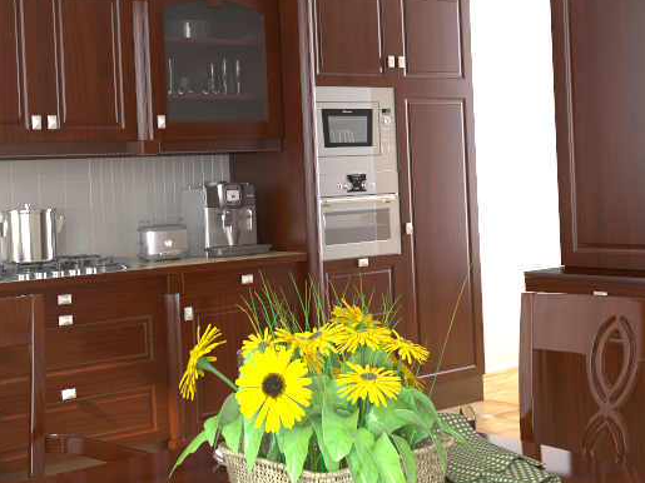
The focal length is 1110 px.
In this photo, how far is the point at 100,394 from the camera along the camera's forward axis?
421cm

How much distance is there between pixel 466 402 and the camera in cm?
539

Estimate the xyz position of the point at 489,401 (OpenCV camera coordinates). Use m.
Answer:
(0.82, 0.78, 5.44)

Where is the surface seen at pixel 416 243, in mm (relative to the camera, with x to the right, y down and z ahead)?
(438, 8, 5149)

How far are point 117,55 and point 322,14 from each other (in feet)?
3.14

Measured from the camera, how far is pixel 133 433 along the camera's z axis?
4297 millimetres

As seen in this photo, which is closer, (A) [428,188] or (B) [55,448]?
(B) [55,448]

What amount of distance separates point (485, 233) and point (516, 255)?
290 millimetres

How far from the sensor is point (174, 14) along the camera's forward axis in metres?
4.49

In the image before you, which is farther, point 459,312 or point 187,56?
point 459,312

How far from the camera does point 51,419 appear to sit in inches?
161

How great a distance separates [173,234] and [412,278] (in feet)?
3.84

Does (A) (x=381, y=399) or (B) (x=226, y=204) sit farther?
(B) (x=226, y=204)

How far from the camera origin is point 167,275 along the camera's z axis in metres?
4.32

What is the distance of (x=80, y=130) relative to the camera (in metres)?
4.25

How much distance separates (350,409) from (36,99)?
10.6ft

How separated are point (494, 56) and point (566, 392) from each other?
3.16 meters

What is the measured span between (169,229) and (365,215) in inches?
35.2

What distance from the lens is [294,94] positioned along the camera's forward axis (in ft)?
15.6

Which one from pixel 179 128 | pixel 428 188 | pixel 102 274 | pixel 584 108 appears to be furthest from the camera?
pixel 428 188

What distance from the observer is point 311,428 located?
3.79ft

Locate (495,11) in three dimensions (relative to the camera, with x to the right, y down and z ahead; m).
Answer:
(0.99, -1.32, 6.25)

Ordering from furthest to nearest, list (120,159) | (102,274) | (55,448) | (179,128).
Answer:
(120,159) > (179,128) > (102,274) > (55,448)
